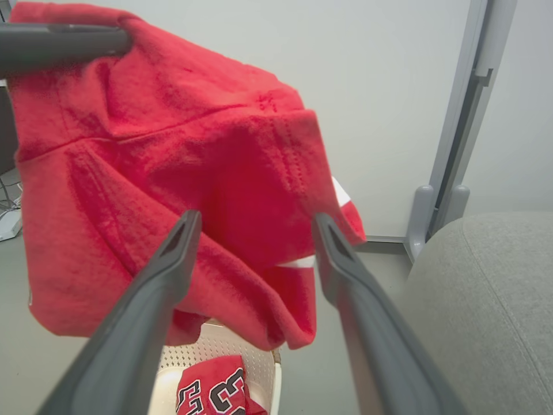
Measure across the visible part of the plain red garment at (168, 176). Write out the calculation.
Physical size ≈ 13.2 cm
Endpoints: (18, 168), (334, 185)
Size in pixels = sqrt((334 - 18)^2 + (185 - 168)^2) = 316 px
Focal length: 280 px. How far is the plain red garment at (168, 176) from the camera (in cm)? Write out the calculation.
Distance = focal length * physical size / size in pixels = 280 * 13.2 / 316 = 11.7 cm
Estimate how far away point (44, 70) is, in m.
0.103
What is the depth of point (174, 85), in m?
0.117
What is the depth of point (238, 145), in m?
0.111
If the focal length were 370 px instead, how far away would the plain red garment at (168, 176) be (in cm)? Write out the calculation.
Distance = focal length * physical size / size in pixels = 370 * 13.2 / 316 = 15.5 cm
